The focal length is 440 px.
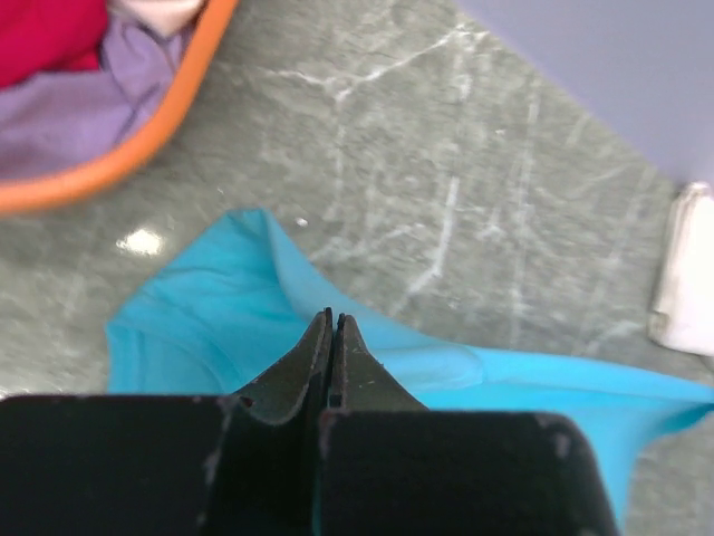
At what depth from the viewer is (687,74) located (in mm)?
447

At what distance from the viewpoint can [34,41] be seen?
20.7cm

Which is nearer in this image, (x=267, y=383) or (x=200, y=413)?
(x=200, y=413)

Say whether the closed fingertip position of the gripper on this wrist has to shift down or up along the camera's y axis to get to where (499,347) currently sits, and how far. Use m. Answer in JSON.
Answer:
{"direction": "down", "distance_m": 0.065}

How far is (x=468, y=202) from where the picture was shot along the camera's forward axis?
1.466 feet

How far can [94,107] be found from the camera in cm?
23.3

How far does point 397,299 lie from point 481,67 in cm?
26.3

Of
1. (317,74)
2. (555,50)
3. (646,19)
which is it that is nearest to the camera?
(317,74)

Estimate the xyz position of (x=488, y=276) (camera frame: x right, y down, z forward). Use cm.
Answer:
(13.9, 0.6, 45.9)

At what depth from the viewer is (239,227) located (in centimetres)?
33.7

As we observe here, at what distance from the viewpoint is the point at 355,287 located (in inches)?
15.19

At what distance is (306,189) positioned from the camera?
1.199 feet

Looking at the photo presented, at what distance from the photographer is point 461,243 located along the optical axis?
442mm

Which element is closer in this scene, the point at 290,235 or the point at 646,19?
the point at 290,235

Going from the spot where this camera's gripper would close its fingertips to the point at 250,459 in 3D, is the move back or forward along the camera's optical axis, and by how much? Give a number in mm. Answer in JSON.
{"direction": "back", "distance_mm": 105}

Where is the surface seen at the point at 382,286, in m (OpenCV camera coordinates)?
(0.024, 0.014, 0.399)

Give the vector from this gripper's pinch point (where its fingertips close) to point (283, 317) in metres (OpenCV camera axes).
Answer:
(-0.050, 0.019, 0.195)

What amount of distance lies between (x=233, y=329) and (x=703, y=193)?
66.7 centimetres

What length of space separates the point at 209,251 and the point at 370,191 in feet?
0.50

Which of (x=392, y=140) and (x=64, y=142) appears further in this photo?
(x=392, y=140)

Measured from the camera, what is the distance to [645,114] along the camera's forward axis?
51.7 cm

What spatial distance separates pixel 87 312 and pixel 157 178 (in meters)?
0.10

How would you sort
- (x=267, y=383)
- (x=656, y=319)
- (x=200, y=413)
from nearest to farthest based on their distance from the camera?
(x=200, y=413)
(x=267, y=383)
(x=656, y=319)

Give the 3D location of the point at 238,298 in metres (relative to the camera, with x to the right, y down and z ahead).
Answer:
(-0.088, 0.021, 0.329)

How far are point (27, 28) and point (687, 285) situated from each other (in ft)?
2.46

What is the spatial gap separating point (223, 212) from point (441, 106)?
0.24 metres

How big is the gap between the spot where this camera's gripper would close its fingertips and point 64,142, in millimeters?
191
